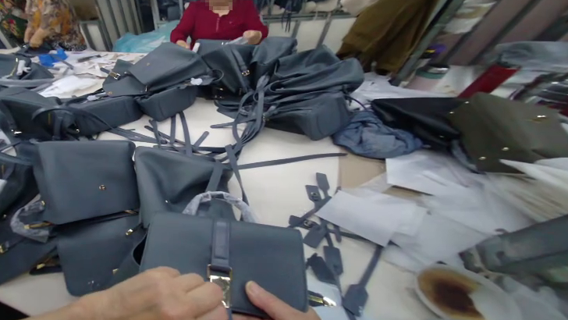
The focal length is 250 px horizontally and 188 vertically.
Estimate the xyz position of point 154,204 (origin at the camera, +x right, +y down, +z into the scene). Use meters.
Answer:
(-0.245, 0.126, 0.460)

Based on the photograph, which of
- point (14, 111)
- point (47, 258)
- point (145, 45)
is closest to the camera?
point (47, 258)

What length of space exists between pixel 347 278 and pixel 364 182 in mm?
322

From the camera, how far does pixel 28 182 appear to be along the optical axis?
1.555ft

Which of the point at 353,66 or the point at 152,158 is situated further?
the point at 353,66

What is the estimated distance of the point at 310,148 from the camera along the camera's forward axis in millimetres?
901

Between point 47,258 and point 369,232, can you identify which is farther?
point 369,232

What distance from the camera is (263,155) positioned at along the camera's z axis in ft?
2.67

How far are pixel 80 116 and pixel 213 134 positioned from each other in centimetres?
48.1

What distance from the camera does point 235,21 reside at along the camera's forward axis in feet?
4.34

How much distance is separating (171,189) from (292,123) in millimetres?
520

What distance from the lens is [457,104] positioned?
3.067 ft

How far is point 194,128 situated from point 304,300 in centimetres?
70.9

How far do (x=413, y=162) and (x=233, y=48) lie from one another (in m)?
0.74

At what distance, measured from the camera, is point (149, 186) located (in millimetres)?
476

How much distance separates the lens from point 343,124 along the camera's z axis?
956 mm

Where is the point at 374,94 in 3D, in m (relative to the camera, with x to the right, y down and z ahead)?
(0.319, -0.342, 1.164)

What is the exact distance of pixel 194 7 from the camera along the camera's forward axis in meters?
1.29

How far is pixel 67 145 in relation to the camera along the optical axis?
1.436 ft

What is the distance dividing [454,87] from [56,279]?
1773 millimetres

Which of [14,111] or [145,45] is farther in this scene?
[145,45]

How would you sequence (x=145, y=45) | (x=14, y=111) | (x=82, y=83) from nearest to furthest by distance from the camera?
1. (x=14, y=111)
2. (x=82, y=83)
3. (x=145, y=45)

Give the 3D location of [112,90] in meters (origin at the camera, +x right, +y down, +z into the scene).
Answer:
(-0.637, -0.362, 0.785)
